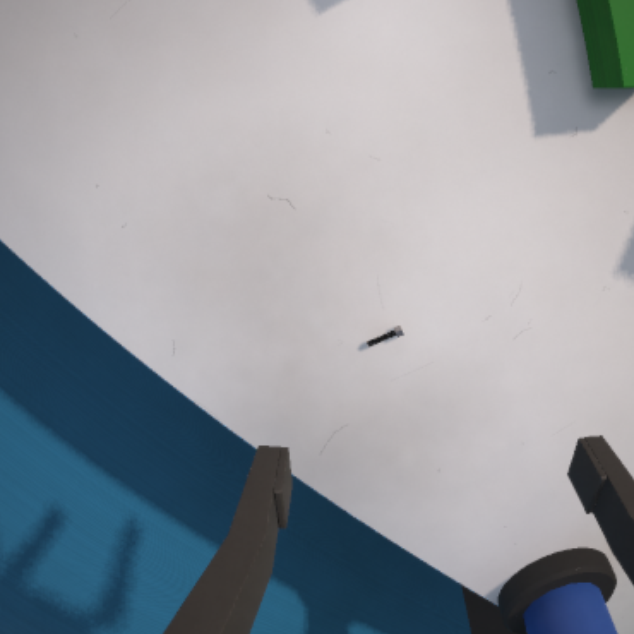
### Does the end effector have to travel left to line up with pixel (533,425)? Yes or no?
no

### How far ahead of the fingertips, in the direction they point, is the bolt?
10.1 cm

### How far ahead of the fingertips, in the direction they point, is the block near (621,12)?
7.9 cm

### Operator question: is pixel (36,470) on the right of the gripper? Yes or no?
no

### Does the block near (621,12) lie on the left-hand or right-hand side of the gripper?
right

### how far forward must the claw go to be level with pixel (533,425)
10.6 cm

